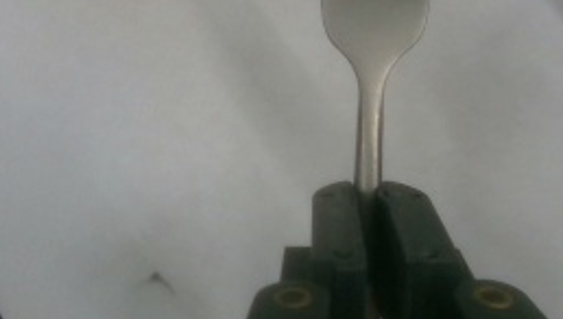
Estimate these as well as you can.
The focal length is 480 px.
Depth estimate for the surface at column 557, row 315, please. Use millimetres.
Close to 151 millimetres.
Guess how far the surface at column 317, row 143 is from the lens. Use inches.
Depth: 6.4 inches.
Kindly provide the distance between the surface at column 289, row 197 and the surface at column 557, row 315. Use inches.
They're about 3.9 inches apart.
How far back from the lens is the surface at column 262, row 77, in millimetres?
Somewhere near 168 millimetres.
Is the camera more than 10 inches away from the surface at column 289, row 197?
No.
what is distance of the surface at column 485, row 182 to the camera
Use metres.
Somewhere near 0.159 metres.
